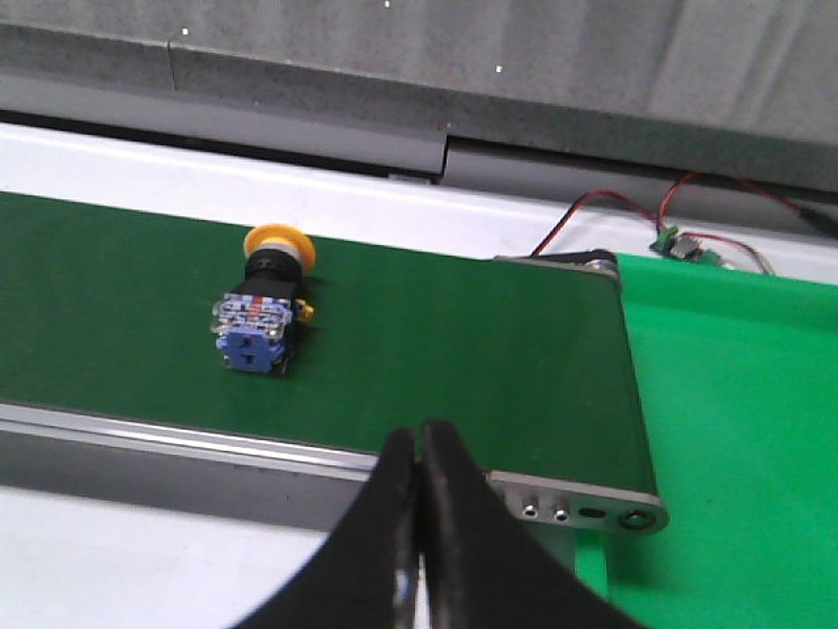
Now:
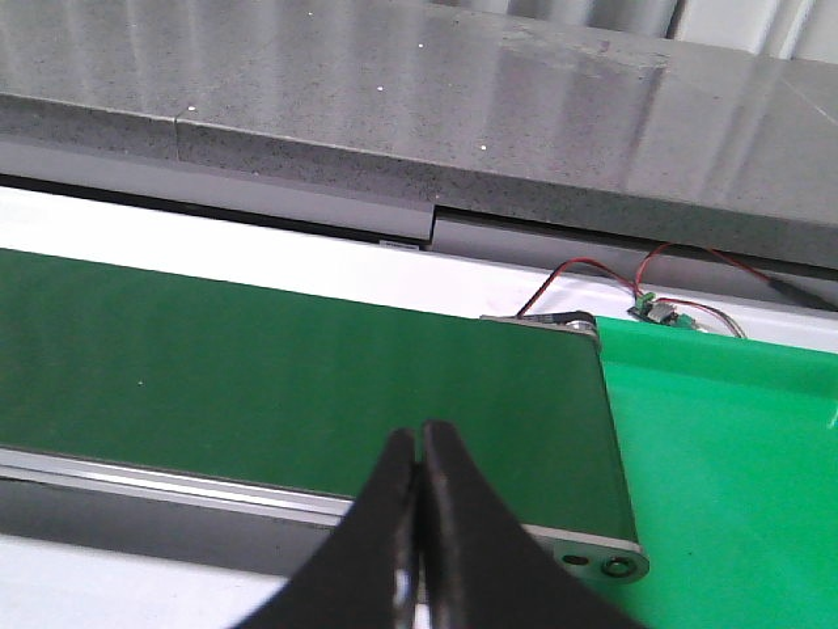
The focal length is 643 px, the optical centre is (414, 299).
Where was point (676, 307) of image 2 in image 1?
[701, 242]
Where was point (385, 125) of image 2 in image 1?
[393, 46]
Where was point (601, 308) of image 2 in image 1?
[622, 244]
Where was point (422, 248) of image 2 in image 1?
[433, 182]
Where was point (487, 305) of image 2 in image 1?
[502, 244]
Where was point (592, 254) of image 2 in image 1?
[614, 186]
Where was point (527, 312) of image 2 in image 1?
[543, 251]
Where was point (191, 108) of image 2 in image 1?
[185, 31]
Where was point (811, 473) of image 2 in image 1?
[836, 416]
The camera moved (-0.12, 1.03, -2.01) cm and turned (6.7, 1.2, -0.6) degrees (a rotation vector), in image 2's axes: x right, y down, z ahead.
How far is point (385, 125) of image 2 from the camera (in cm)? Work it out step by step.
Same point in image 1: (393, 46)
Lens distortion: small
With the camera's turn undone = (393, 46) rotated by (-6.7, -1.2, 0.6) degrees = (383, 129)
Shift in y = 129 - 125 = 4 px, too small to triangulate
Depth ≈ 59.4 cm
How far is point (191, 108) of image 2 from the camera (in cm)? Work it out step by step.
Same point in image 1: (185, 31)
Lens distortion: small
With the camera's turn undone = (185, 31) rotated by (-6.7, -1.2, 0.6) degrees = (182, 112)
Shift in x = 182 - 191 = -9 px, too small to triangulate
Depth ≈ 56.3 cm
